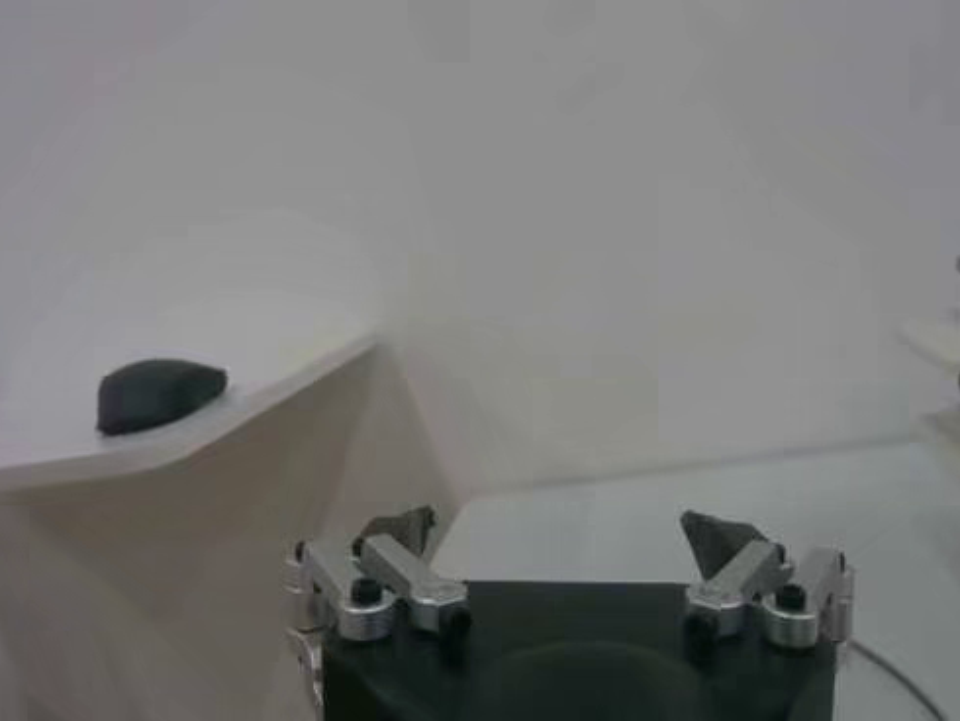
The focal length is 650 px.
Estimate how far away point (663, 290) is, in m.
0.648
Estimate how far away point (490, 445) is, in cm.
71.9
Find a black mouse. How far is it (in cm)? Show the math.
Pixel: (161, 388)
Opposite edges: (99, 404), (226, 379)
Size in pixels = √((226 - 99)² + (404 - 379)²) = 129 px
Physical size ≈ 8.8 cm
Depth = focal length · physical size / size in pixels = 650 · 8.8 / 129 = 44.3 cm
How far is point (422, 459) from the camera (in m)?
0.735
